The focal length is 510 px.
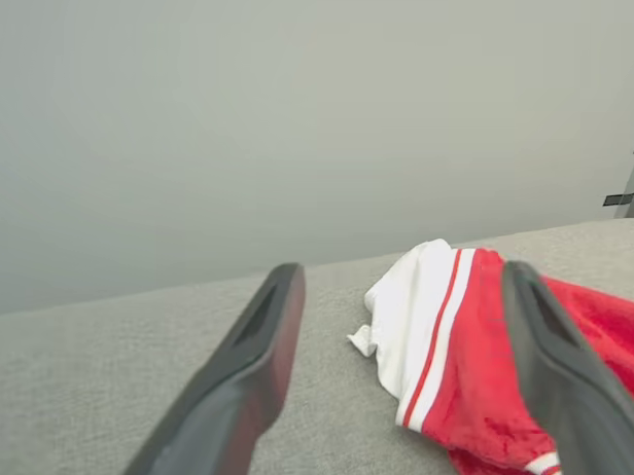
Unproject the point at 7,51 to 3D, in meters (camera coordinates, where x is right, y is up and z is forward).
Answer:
(-0.271, 0.164, 0.473)

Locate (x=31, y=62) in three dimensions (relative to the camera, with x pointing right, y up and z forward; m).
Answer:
(-0.255, 0.158, 0.481)

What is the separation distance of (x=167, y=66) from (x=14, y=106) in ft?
0.467

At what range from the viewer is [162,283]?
2.080 feet

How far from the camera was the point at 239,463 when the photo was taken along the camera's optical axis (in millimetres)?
73

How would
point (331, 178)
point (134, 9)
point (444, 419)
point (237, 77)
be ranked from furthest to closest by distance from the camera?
1. point (331, 178)
2. point (237, 77)
3. point (134, 9)
4. point (444, 419)

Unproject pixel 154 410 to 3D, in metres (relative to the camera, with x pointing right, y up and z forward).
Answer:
(-0.088, -0.095, 0.283)

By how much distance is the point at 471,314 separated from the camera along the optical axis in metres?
0.291

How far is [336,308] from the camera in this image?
1.235ft

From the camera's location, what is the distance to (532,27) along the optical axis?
0.583m

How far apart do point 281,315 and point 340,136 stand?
526 mm

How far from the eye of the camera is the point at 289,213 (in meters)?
0.631

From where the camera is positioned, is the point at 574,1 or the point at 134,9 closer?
the point at 134,9

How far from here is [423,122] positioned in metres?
0.614

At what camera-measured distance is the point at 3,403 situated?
287mm

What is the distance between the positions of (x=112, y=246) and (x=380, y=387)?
1.321 feet

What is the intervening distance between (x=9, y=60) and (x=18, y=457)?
0.367 m

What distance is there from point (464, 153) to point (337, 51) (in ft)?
0.737

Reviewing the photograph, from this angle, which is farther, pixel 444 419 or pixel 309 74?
pixel 309 74

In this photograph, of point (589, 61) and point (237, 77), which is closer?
point (237, 77)

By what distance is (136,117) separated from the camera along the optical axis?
1.737 ft

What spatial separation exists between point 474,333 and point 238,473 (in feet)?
0.741

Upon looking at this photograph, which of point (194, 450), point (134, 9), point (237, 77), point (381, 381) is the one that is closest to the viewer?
point (194, 450)
